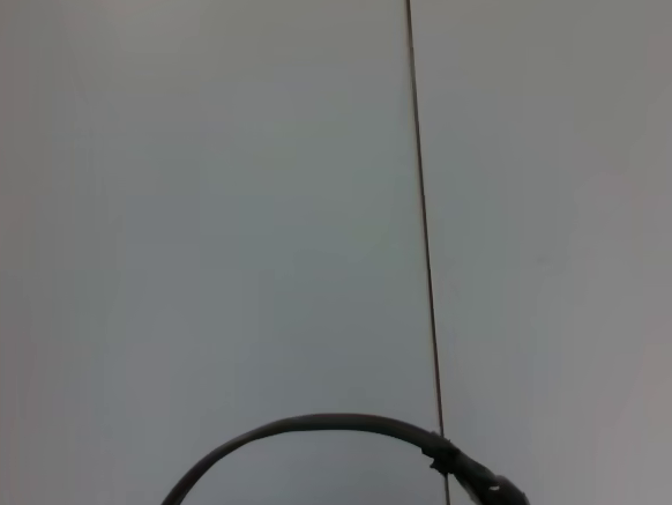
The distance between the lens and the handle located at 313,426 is 49.2 centimeters.
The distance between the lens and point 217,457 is 51.1 centimeters.
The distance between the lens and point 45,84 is 54.2 centimeters.
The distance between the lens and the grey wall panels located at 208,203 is 51.2 centimeters.
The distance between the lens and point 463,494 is 46.5 centimeters.
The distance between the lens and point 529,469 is 45.5 centimeters.
